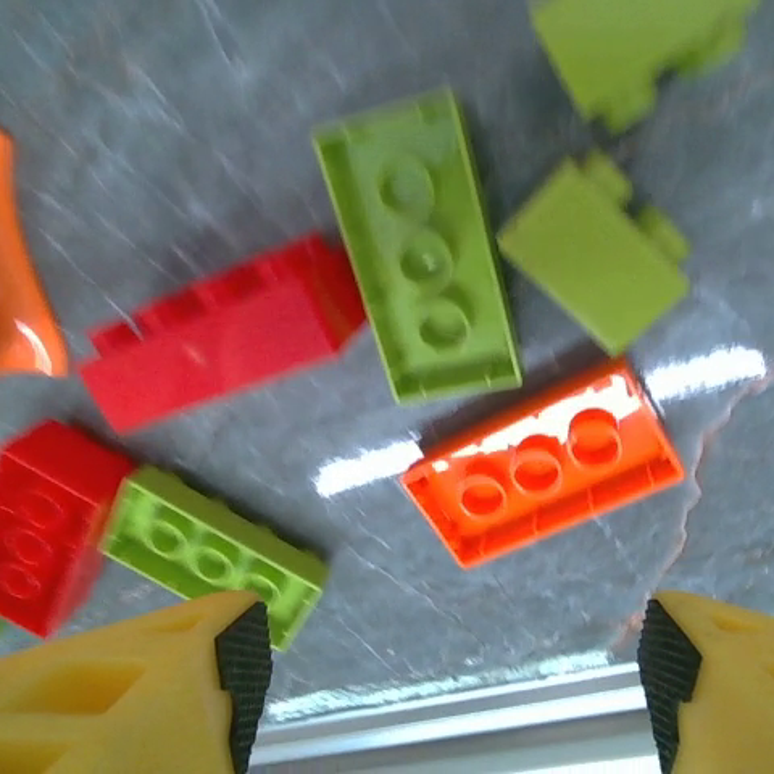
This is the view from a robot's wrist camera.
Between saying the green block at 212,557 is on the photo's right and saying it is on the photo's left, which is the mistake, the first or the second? the first
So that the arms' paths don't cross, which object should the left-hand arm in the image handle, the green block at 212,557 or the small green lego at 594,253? the green block
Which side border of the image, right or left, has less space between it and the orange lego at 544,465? right
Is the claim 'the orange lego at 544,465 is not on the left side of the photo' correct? yes
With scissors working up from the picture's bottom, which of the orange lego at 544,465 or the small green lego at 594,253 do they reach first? the orange lego
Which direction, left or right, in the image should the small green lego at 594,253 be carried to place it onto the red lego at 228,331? left
